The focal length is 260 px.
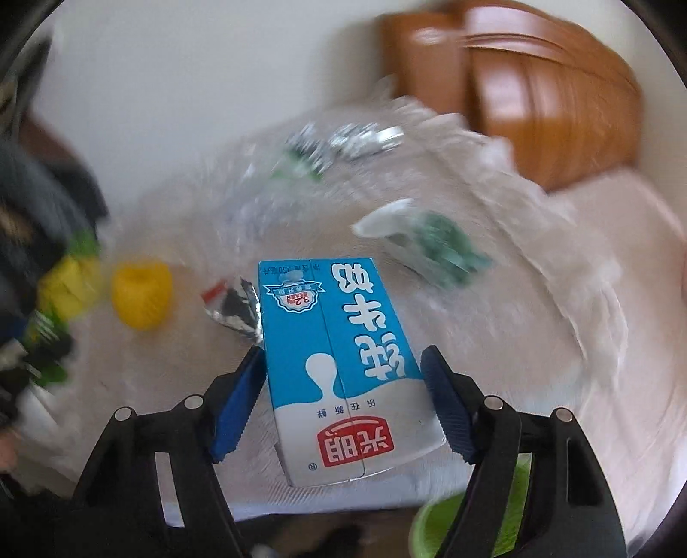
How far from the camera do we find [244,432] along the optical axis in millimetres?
166

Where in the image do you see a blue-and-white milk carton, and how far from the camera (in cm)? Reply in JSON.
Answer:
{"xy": [339, 365], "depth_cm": 9.6}

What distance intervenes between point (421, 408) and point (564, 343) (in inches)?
6.06

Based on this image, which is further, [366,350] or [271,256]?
[271,256]

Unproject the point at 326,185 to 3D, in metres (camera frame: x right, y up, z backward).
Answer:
(-0.019, 0.113, -0.294)

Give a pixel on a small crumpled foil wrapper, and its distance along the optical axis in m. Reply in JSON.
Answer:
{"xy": [234, 311], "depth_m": 0.188}

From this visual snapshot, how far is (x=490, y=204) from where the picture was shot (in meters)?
0.23

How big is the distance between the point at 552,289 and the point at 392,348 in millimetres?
170

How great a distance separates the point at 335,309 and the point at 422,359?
43 millimetres

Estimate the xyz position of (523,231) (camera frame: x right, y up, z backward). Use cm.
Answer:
(16.8, 4.7, -20.2)

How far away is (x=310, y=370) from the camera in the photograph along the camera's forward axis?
9.3 cm

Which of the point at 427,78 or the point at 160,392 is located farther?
the point at 427,78

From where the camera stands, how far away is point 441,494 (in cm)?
13.0

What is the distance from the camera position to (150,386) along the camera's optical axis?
19.8 cm

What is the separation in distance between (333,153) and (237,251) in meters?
0.18

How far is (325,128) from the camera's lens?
0.39m

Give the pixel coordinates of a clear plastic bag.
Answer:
(257, 197)

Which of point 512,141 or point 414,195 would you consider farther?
point 512,141

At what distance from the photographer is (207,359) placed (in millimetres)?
204

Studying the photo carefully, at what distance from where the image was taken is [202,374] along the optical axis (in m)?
0.20
